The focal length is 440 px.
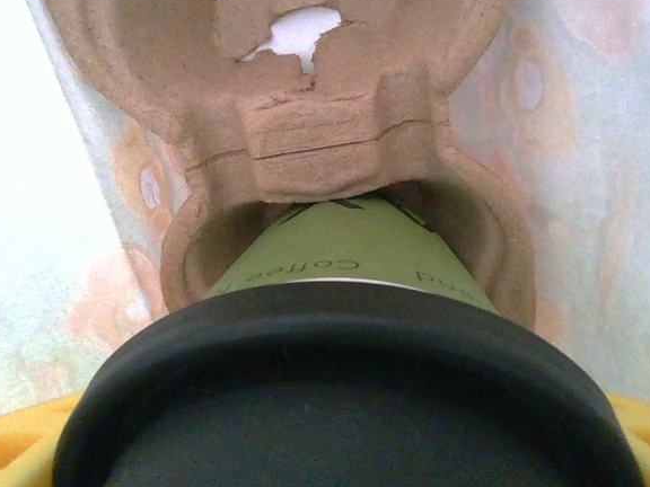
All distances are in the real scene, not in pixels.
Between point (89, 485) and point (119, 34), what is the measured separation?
9.7 cm

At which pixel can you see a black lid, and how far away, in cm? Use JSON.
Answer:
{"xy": [343, 393], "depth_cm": 5.1}

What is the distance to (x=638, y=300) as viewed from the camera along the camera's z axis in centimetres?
17.0

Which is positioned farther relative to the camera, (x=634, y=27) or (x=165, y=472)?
(x=634, y=27)

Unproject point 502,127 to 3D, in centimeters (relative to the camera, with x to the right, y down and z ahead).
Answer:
(6.0, -3.9, 14.7)

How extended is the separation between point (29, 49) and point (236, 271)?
7.1 centimetres

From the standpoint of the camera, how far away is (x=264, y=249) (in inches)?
3.51

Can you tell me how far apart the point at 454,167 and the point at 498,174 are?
0.169 ft

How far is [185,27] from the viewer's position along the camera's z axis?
0.123 meters

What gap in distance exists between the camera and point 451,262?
0.095 m

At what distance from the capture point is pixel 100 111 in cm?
11.4

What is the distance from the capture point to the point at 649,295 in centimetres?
16.9

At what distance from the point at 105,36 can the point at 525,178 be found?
0.442ft

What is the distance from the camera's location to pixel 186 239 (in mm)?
123

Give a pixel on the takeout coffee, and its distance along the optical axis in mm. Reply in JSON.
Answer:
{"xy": [343, 253], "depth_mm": 76}

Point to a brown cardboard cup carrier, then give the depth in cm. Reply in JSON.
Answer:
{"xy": [309, 134], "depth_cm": 11.1}

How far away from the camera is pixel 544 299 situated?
17.2 centimetres

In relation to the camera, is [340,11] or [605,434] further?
[340,11]

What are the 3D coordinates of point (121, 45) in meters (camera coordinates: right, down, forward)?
(-0.050, -0.048, 0.107)

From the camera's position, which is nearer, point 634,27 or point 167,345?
point 167,345
